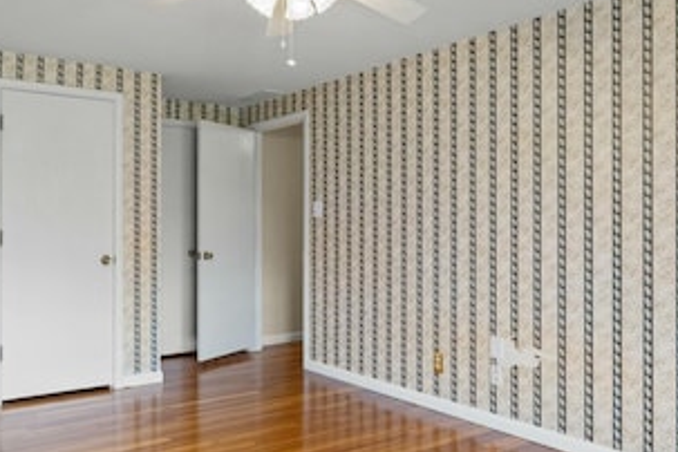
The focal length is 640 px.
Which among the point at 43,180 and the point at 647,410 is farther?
the point at 43,180

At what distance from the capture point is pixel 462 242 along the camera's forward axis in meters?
3.94

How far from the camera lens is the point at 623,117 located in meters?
3.26

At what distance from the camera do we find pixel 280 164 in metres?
6.23

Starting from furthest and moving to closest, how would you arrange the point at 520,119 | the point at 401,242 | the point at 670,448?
the point at 401,242 → the point at 520,119 → the point at 670,448

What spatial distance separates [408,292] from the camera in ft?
14.0

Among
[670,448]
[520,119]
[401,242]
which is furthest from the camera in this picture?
[401,242]

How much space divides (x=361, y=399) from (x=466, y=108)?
193 cm

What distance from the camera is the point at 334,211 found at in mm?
4800

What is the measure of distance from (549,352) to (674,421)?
2.06 ft

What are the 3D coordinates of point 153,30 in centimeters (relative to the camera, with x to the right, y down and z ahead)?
(-105, -109, 345)

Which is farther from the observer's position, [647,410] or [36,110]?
[36,110]

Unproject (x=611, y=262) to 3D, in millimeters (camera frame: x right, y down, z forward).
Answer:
(1253, 174, 3295)

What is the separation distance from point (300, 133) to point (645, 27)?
3.57 m

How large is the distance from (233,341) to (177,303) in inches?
23.1

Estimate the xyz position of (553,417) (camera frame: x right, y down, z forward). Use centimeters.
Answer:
(106, 98, 351)

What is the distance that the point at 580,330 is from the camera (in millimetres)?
3419

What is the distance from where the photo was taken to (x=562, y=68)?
11.4 feet

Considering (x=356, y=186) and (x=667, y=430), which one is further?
(x=356, y=186)

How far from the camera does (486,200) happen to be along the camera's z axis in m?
3.80

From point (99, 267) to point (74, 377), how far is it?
0.75 m

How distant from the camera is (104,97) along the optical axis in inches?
166

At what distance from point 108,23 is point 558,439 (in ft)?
10.5
